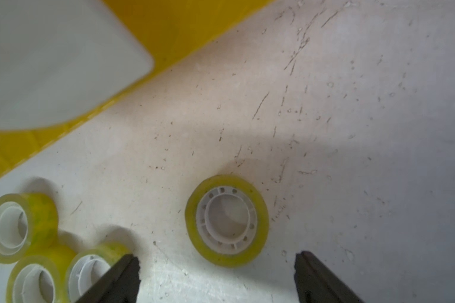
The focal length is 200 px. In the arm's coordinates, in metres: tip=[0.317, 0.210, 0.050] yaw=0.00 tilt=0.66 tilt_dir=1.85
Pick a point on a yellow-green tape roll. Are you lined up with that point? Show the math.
Yellow-green tape roll: at (227, 220)
Going straight down, the gripper lands at: (223, 250)
Gap right in the picture ≈ 0.000 m
Gap up in the picture ≈ 0.014 m
Picture right, in the arm's axes = (cos(yaw), sin(yaw)) = (cos(0.00), sin(0.00)) = (1.000, 0.000)
Picture up, in the arm's axes = (-sin(yaw), cos(yaw)) = (0.000, 1.000)
Move = gap right * picture right + gap up * picture up = 0.000 * (1.000, 0.000) + 0.014 * (0.000, 1.000) = (0.000, 0.014) m
New position = tip + move = (0.317, 0.210) + (0.000, 0.014) = (0.317, 0.224) m
Distance to move = sqrt(0.000^2 + 0.014^2) = 0.014 m
Lined up (within 0.02 m)? 0.014 < 0.02, so yes
